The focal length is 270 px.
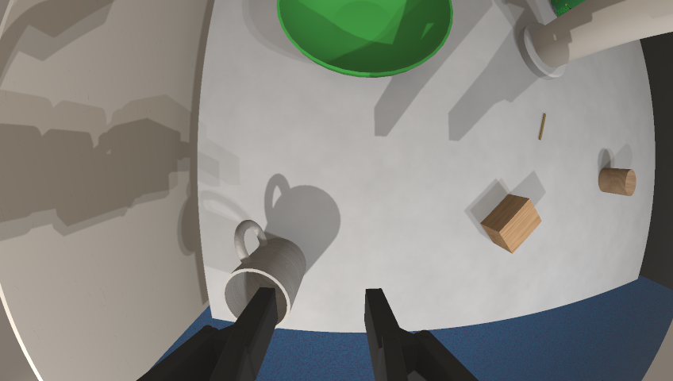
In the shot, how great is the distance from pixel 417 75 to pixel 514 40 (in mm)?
177

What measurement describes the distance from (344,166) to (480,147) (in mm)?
176

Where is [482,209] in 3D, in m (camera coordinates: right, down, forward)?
(0.190, 0.024, 0.309)

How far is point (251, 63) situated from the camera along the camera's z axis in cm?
30.0

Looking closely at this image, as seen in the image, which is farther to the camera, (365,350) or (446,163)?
(365,350)

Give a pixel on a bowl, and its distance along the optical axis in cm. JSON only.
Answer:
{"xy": [367, 32], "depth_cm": 28.8}

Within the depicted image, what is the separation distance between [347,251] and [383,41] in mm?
263

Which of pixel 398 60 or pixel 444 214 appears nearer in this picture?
pixel 398 60

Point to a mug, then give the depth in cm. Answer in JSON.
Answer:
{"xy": [269, 263], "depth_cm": 24.0}

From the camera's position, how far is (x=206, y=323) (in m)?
1.20

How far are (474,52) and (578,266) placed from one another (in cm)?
39.6

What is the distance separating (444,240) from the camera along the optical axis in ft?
1.03

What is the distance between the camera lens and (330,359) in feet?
3.92

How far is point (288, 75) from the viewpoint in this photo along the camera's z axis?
0.30 m

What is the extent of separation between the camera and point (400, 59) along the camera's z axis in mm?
274

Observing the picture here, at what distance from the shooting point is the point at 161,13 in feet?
0.74

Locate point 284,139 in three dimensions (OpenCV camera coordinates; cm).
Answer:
(-6.2, -6.1, 30.9)

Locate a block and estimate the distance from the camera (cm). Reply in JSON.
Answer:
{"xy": [511, 222], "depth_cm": 26.1}

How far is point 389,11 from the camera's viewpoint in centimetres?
28.3

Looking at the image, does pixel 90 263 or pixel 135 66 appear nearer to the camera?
pixel 90 263

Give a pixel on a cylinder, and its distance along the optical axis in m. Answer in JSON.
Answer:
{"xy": [617, 181], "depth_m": 0.249}
